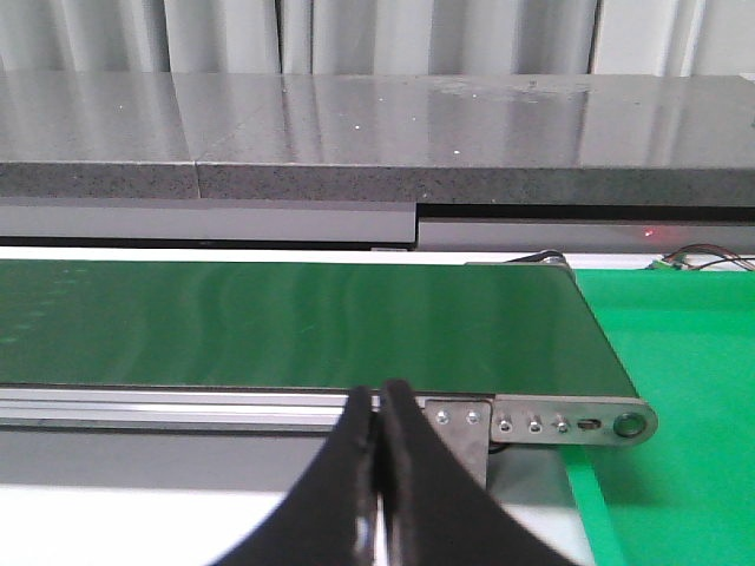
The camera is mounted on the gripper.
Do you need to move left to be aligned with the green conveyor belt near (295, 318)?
Yes
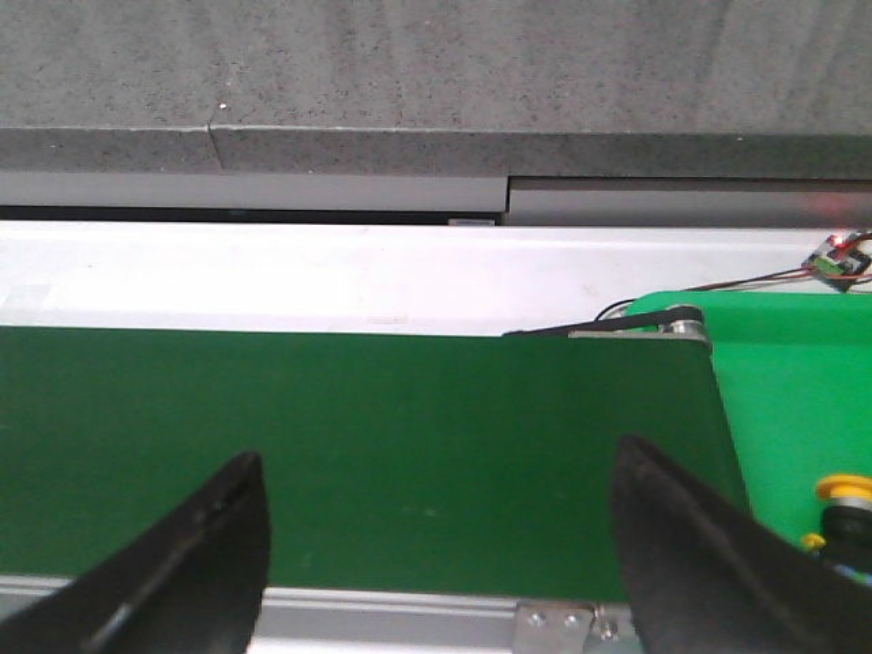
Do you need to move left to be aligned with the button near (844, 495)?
No
